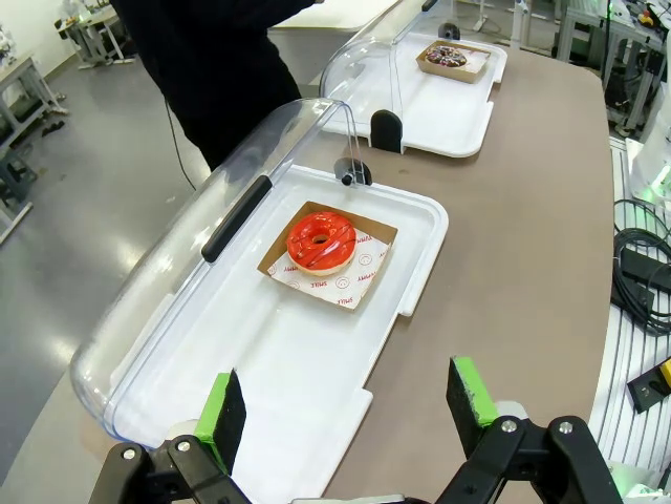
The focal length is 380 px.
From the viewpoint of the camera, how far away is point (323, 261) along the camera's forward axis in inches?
18.71

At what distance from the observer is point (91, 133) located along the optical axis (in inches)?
108.01

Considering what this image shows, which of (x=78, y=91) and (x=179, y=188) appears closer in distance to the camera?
(x=179, y=188)

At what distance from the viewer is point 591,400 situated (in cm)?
35.4

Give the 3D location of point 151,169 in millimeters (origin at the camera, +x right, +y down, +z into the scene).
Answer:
(-1192, -569, 2238)

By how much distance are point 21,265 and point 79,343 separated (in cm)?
102.5

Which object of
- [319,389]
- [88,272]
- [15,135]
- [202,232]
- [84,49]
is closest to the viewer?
[202,232]

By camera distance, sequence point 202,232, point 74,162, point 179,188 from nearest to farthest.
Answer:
1. point 202,232
2. point 179,188
3. point 74,162

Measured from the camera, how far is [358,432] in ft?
1.26

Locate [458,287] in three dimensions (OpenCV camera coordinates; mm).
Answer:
(159, 38, 467)

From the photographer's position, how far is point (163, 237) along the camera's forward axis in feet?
1.16

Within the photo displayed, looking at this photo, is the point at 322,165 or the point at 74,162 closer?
the point at 322,165

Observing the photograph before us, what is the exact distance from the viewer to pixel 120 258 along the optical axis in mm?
1842

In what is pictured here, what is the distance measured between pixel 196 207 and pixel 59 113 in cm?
440.4

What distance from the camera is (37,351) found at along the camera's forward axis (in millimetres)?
1576

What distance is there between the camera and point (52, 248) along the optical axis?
2.00 metres

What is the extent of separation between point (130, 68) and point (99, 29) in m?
0.89

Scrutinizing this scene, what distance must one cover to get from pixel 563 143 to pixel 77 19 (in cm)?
529.9

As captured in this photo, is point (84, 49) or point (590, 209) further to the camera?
point (84, 49)

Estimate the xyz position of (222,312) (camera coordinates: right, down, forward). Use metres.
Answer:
(-0.148, 0.073, 0.486)

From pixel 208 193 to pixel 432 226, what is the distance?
29.3 centimetres

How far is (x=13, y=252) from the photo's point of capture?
2.07 metres

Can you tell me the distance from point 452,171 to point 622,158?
1.937 feet
